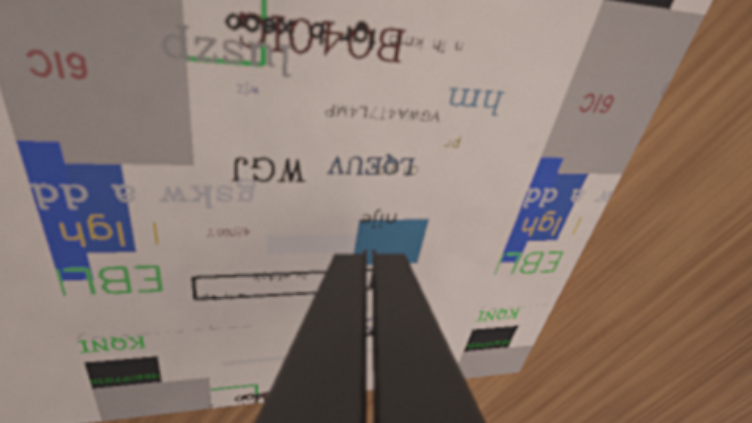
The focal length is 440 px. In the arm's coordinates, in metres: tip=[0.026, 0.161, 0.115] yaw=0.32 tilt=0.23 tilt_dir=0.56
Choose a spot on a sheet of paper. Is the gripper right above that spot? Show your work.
Sheet of paper: at (254, 86)
Where the gripper would land: (349, 207)
Offset right in the picture ≈ -0.018 m
Offset up in the picture ≈ 0.033 m
Picture right, in the arm's axes = (cos(yaw), sin(yaw)) = (cos(0.32), sin(0.32)) = (0.949, 0.315)
Picture up, in the arm's axes = (-sin(yaw), cos(yaw)) = (-0.315, 0.949)
Move = offset right × picture right + offset up × picture up = -0.018 × (0.949, 0.315) + 0.033 × (-0.315, 0.949) = (-0.027, 0.026) m
New position = tip + move = (0.026, 0.161) + (-0.027, 0.026) = (-0.001, 0.187) m
Distance to move = √((-0.027)² + 0.026²) = 0.037 m
Lined up (within 0.02 m)? 0.037 ≥ 0.02, so no
